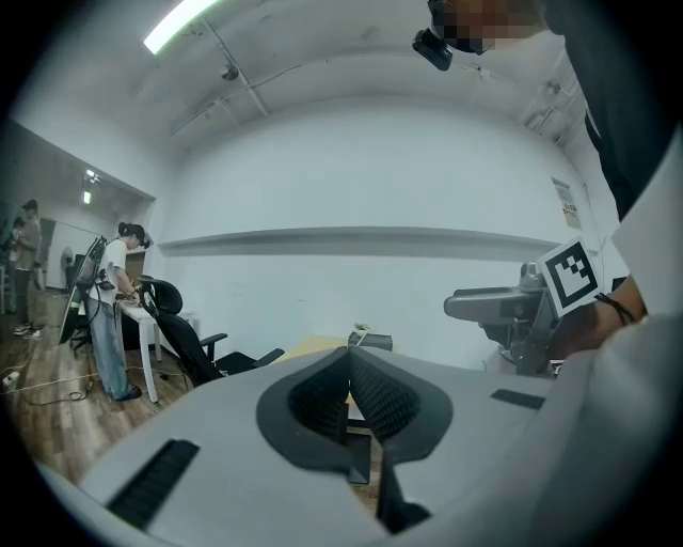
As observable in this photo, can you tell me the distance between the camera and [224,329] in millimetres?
1241

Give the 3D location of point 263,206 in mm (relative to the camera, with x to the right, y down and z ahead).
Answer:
(-642, -528, 1166)

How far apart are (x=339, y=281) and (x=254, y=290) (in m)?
0.730

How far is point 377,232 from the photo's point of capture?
110.8cm

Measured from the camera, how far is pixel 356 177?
1075 mm

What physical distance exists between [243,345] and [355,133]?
6.841ft

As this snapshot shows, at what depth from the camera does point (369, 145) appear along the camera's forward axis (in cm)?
109.9

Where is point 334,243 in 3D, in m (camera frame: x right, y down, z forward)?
(-0.063, -0.222, 1.208)

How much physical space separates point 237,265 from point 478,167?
225.0 cm

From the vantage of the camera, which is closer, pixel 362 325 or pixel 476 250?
pixel 362 325

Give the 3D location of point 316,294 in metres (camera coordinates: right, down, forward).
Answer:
(-0.194, 0.163, 1.168)

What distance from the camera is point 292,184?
3.775ft

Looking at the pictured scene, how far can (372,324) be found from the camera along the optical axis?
1.081m

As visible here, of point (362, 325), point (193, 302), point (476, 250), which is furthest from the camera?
point (193, 302)

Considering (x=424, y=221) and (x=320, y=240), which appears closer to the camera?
(x=424, y=221)

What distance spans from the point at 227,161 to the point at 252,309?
1.623m

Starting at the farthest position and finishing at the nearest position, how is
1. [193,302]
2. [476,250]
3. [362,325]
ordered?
[193,302] > [476,250] > [362,325]

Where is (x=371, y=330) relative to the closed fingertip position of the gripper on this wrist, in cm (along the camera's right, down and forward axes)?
(19.5, 35.5, 96.4)

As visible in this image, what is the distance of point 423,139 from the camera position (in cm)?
103.9

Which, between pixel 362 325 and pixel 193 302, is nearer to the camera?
pixel 362 325

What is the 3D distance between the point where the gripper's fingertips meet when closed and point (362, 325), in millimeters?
885

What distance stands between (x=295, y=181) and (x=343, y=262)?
29.78 inches

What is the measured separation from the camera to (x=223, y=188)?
128.7 centimetres

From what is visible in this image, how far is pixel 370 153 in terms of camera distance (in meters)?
1.088

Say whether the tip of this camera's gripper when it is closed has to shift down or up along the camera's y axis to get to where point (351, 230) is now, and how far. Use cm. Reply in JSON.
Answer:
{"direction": "up", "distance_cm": 34.8}

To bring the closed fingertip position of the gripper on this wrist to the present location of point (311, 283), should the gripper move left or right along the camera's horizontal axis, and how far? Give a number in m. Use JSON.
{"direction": "left", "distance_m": 0.245}

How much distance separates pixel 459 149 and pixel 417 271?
3.741 ft
